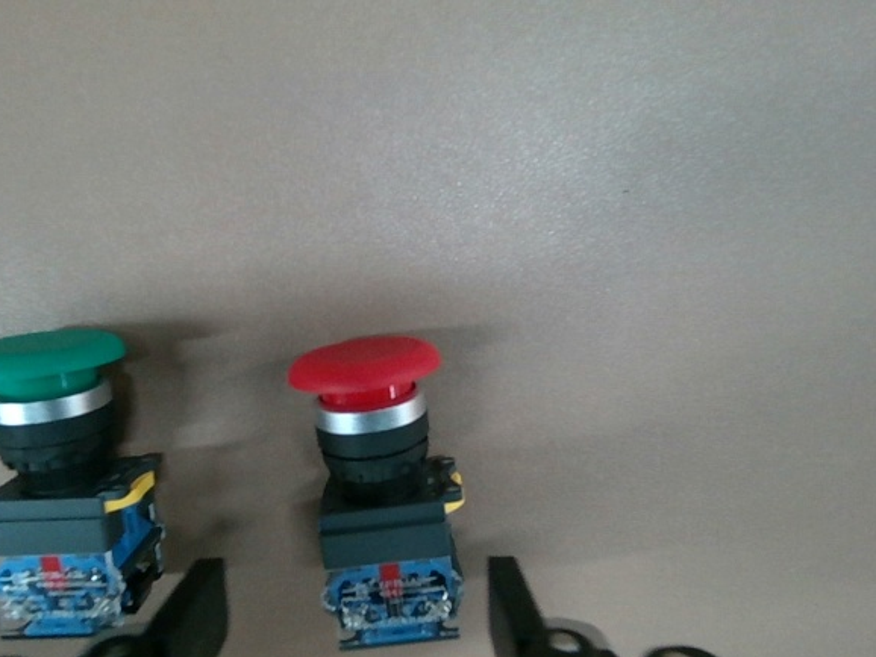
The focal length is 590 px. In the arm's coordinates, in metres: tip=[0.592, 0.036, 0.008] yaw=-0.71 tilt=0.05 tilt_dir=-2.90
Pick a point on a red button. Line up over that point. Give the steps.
Red button: at (375, 485)
Spot straight below the gripper: (355, 579)
Error right in the image: about 0.007 m
Error up in the image: about 0.031 m
Image right, in the arm's axes = (cos(yaw), sin(yaw)) = (cos(-0.71), sin(-0.71)) = (0.758, -0.652)
Image up, in the arm's axes = (-sin(yaw), cos(yaw)) = (0.652, 0.758)
Move = error right * image right + error up * image up = 0.007 * (0.758, -0.652) + 0.031 * (0.652, 0.758) = (0.026, 0.019) m
Goal = tip + move = (0.592, 0.036) + (0.026, 0.019) = (0.618, 0.055) m
Length of the move = sqrt(0.026^2 + 0.019^2) = 0.032 m
Lined up already (within 0.02 m)? 0.032 >= 0.02, so no
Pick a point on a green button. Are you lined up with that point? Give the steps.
Green button: at (50, 471)
Spot straight below the gripper: (355, 579)
Error right in the image: about -0.075 m
Error up in the image: about 0.035 m
Image right, in the arm's axes = (cos(yaw), sin(yaw)) = (cos(-0.71), sin(-0.71)) = (0.758, -0.652)
Image up, in the arm's axes = (-sin(yaw), cos(yaw)) = (0.652, 0.758)
Move = error right * image right + error up * image up = -0.075 * (0.758, -0.652) + 0.035 * (0.652, 0.758) = (-0.034, 0.075) m
Goal = tip + move = (0.592, 0.036) + (-0.034, 0.075) = (0.558, 0.111) m
Length of the move = sqrt((-0.034)^2 + 0.075^2) = 0.082 m
Lined up (within 0.02 m)? 0.082 >= 0.02, so no
